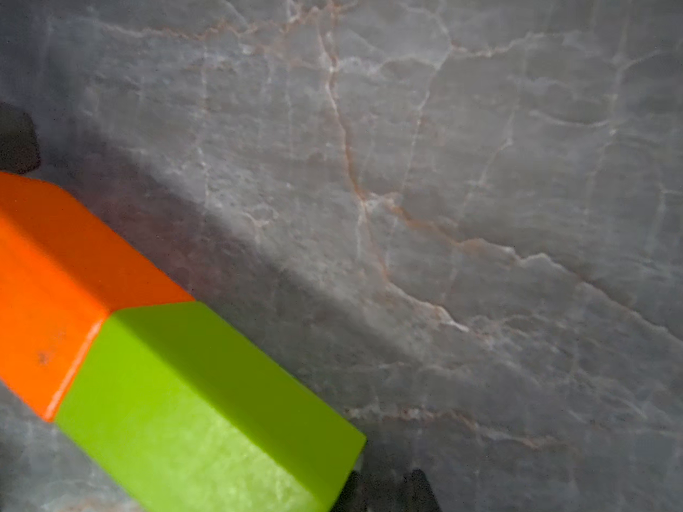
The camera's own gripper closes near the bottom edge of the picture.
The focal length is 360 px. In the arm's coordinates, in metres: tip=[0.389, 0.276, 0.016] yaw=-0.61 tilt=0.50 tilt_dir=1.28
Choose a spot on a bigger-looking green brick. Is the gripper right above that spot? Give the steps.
Bigger-looking green brick: pixel (228, 449)
Spot straight below the gripper: (383, 487)
Error right in the image ≈ -0.027 m
Error up in the image ≈ 0.020 m
Image right, in the arm's axes = (cos(yaw), sin(yaw)) = (cos(-0.61), sin(-0.61)) = (0.820, -0.573)
Image up, in the arm's axes = (-sin(yaw), cos(yaw)) = (0.573, 0.820)
Move = error right × image right + error up × image up = -0.027 × (0.820, -0.573) + 0.020 × (0.573, 0.820) = (-0.011, 0.032) m
Target = tip + move = (0.389, 0.276) + (-0.011, 0.032) = (0.378, 0.308) m
Length of the move = √((-0.011)² + 0.032²) = 0.034 m
Lined up (within 0.02 m)? 0.034 ≥ 0.02, so no
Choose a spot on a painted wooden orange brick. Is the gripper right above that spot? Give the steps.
Painted wooden orange brick: pixel (19, 268)
Spot straight below the gripper: (383, 487)
Error right in the image ≈ -0.077 m
Error up in the image ≈ 0.055 m
Image right, in the arm's axes = (cos(yaw), sin(yaw)) = (cos(-0.61), sin(-0.61)) = (0.820, -0.573)
Image up, in the arm's axes = (-sin(yaw), cos(yaw)) = (0.573, 0.820)
Move = error right × image right + error up × image up = -0.077 × (0.820, -0.573) + 0.055 × (0.573, 0.820) = (-0.032, 0.089) m
Target = tip + move = (0.389, 0.276) + (-0.032, 0.089) = (0.357, 0.365) m
Length of the move = √((-0.032)² + 0.089²) = 0.095 m
Lined up (within 0.02 m)? 0.095 ≥ 0.02, so no
